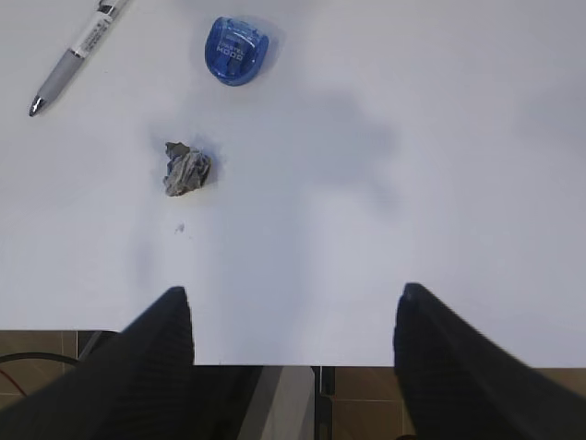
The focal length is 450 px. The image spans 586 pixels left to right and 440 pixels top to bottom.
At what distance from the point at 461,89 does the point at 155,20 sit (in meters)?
0.211

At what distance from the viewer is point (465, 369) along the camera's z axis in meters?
0.080

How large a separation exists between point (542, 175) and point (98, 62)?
1.010ft

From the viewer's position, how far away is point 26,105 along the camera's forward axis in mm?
324

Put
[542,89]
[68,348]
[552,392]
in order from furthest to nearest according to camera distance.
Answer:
[68,348]
[542,89]
[552,392]

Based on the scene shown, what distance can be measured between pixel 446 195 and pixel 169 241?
0.628 feet

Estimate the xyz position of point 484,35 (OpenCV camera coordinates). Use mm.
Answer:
(123, -118, 288)

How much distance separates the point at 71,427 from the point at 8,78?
33.8 centimetres

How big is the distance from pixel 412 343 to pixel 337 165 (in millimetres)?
208

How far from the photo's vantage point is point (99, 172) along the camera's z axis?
0.322 meters

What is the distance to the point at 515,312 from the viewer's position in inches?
11.75

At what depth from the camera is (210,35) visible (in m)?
0.289

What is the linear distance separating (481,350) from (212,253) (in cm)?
25.0

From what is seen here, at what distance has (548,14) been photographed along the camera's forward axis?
0.928 ft

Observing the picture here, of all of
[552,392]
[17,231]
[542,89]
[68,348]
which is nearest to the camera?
[552,392]

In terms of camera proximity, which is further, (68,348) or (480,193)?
(68,348)

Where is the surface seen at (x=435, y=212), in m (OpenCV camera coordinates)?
(0.094, -0.005, 0.299)

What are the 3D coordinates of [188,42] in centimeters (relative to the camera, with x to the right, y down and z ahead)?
(-7.2, -12.2, 30.9)

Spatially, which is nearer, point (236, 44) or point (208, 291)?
point (236, 44)

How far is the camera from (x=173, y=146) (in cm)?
29.8

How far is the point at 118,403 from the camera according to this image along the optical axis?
0.245 ft

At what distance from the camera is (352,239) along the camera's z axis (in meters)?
0.306
